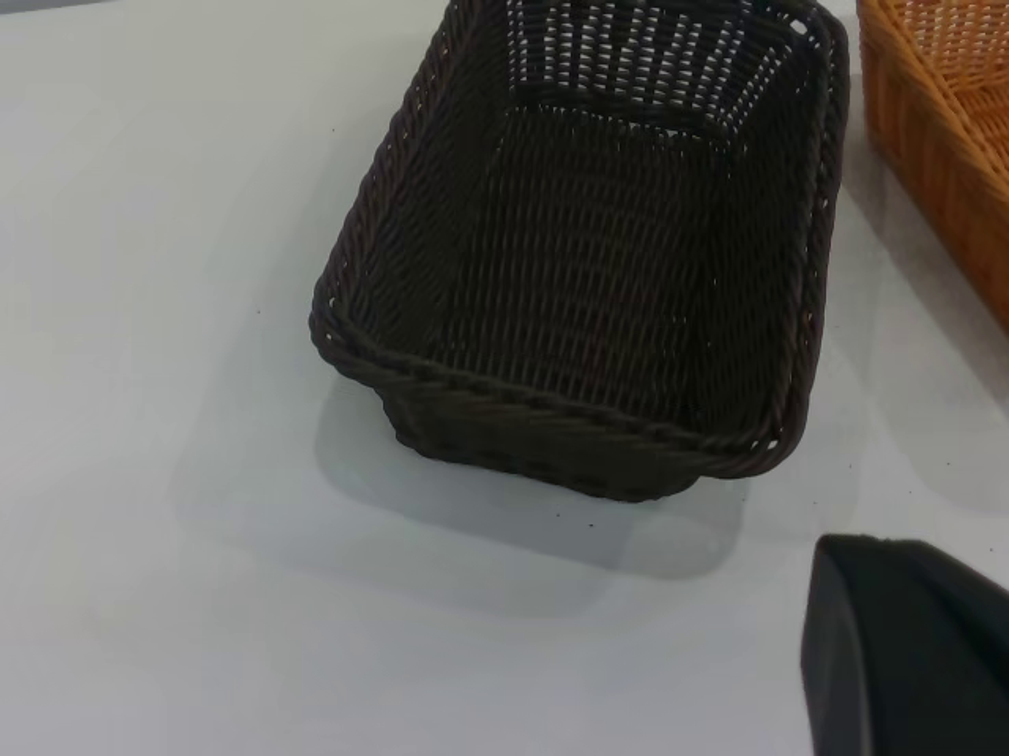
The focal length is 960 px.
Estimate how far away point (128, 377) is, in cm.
48.4
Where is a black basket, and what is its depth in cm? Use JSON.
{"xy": [606, 251], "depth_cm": 53.3}
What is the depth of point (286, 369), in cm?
49.1
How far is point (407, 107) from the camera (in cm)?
45.6
